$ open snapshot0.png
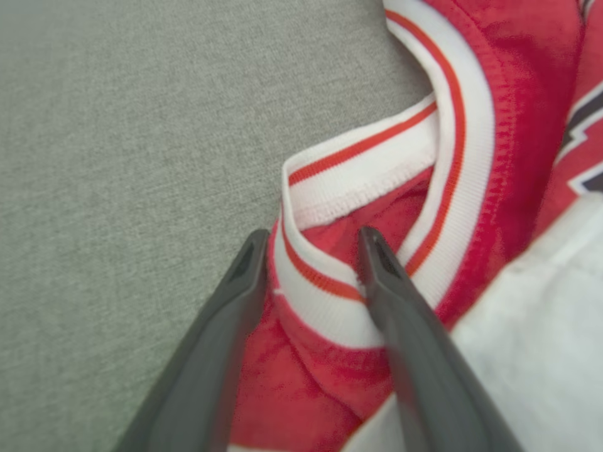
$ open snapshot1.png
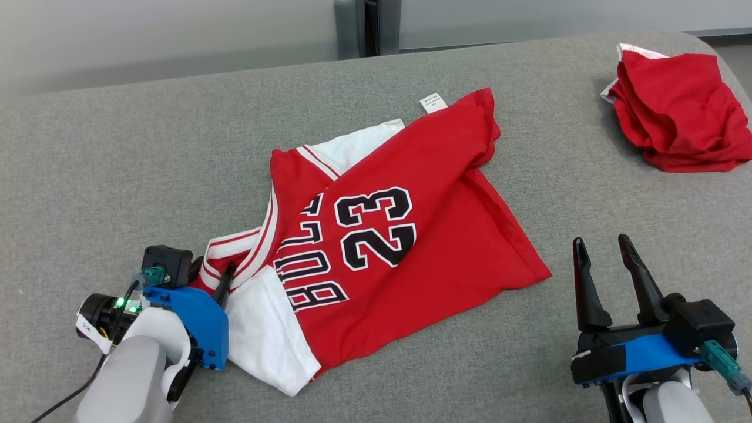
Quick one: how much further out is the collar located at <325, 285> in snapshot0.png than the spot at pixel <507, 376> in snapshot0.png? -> 0.03 m
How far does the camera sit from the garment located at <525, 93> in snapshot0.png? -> 0.09 m
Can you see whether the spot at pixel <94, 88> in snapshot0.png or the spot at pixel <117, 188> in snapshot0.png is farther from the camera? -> the spot at pixel <94, 88> in snapshot0.png
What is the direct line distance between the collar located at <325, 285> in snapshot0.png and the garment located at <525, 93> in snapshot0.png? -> 0.09 m
